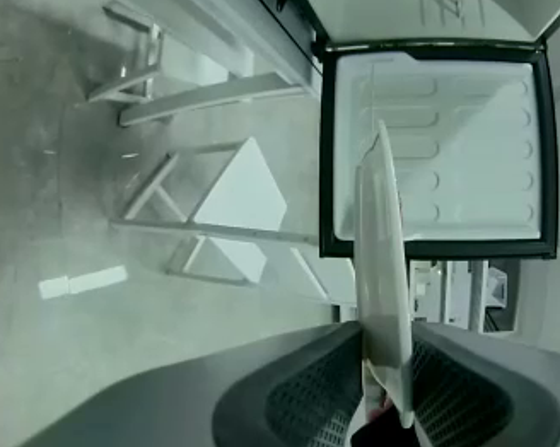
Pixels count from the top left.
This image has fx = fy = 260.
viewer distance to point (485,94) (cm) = 32.6
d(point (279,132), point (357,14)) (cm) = 159.0
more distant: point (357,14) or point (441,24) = point (357,14)
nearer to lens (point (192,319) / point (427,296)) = point (192,319)
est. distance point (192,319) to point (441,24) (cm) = 149.7
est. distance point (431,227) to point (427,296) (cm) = 304.4
